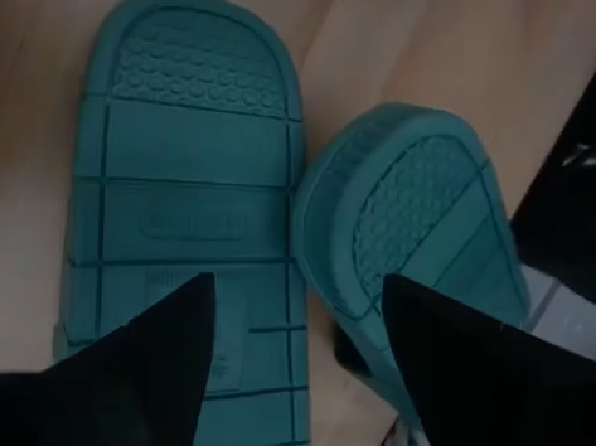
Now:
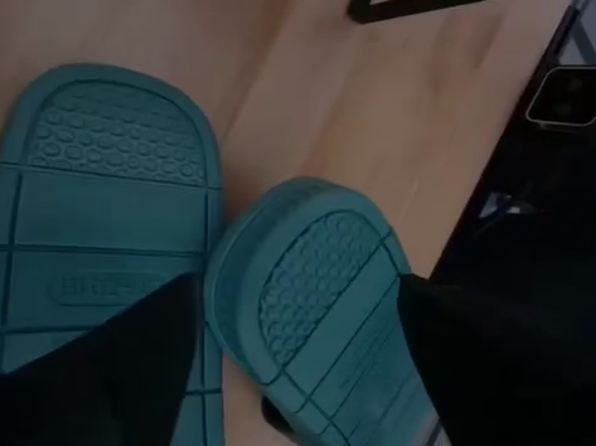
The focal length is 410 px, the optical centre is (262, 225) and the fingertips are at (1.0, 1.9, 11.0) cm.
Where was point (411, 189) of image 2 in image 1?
[492, 130]
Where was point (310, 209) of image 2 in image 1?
[406, 133]
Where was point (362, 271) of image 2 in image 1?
[456, 202]
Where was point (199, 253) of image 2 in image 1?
[283, 188]
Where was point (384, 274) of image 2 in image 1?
[479, 207]
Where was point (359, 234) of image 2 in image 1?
[456, 162]
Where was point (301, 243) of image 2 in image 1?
[397, 170]
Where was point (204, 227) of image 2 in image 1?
[287, 161]
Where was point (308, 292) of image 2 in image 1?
[401, 224]
